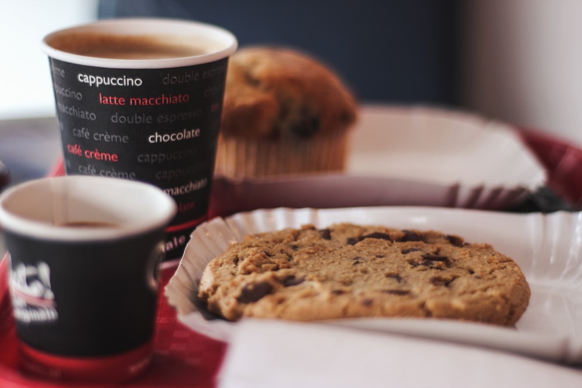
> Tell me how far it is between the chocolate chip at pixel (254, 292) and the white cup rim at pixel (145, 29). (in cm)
13.9 cm
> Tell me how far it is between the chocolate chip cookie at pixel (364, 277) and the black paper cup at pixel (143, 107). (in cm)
9.7 cm
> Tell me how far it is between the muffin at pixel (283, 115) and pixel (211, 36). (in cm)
11.7 cm
